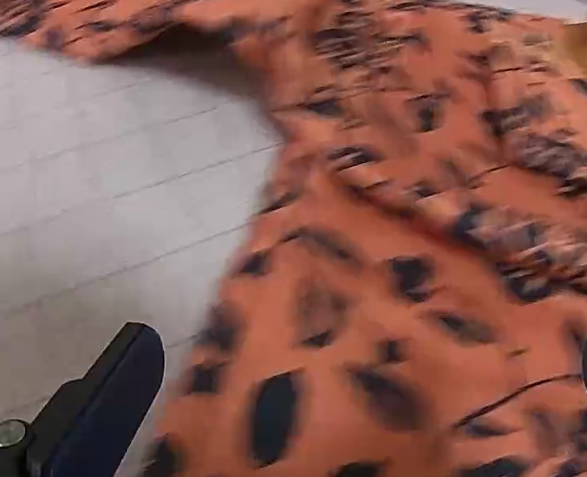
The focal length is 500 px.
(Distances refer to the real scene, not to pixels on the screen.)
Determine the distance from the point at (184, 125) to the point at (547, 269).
6.9 inches
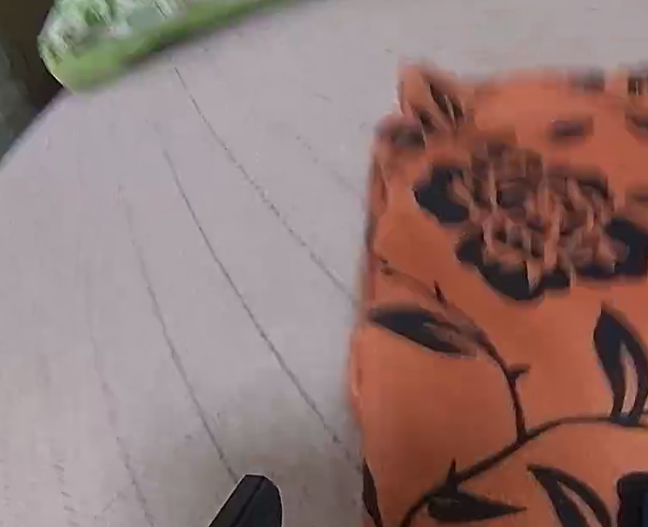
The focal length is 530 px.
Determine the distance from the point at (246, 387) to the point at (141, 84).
16.9 inches
